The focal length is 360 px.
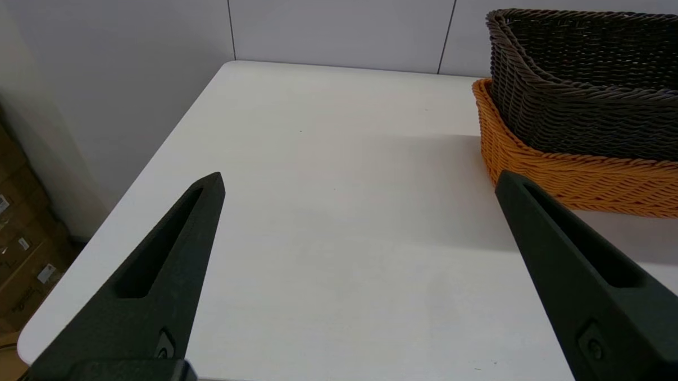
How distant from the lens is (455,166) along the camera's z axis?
480mm

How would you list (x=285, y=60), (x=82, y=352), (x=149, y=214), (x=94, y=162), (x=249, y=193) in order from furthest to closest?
1. (x=94, y=162)
2. (x=285, y=60)
3. (x=249, y=193)
4. (x=149, y=214)
5. (x=82, y=352)

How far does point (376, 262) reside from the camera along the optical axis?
1.137 ft

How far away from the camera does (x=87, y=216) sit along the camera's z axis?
1.10 m

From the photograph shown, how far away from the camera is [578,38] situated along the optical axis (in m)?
0.47

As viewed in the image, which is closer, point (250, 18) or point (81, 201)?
point (250, 18)

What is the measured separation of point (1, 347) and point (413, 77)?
3.981ft

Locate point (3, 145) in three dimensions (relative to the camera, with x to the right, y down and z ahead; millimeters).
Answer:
(-828, -111, 888)

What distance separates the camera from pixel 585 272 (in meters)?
0.08

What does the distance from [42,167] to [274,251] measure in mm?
987

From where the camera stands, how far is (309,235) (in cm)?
36.8

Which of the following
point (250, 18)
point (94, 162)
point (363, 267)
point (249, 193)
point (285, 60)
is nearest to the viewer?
point (363, 267)

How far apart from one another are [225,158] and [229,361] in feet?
0.86

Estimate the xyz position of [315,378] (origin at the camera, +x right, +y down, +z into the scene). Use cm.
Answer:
(-1.7, 13.7, 26.0)

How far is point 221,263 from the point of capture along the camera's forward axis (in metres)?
0.33

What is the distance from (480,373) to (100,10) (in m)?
0.81

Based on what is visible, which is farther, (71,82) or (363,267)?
(71,82)

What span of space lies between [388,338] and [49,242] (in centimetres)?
119.8

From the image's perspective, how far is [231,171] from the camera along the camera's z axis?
1.440 feet

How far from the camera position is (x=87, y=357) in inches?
2.44

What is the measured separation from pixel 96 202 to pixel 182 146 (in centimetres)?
78.8

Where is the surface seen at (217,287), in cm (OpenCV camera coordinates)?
(-10.6, 8.4, 31.3)

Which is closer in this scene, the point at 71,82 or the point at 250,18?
the point at 250,18
